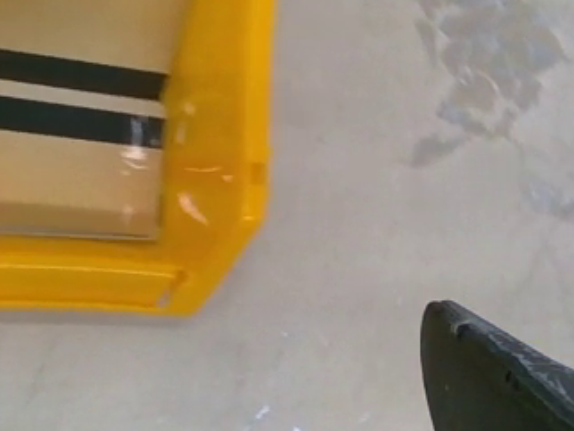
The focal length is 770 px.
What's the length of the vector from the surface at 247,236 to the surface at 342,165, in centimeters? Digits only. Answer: 11
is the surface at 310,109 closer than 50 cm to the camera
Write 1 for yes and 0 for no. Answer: 1
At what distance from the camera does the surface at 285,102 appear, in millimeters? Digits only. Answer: 346
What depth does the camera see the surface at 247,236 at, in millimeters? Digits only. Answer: 261
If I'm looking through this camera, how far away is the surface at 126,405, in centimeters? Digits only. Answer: 32
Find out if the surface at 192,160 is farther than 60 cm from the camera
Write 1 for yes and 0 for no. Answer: 0
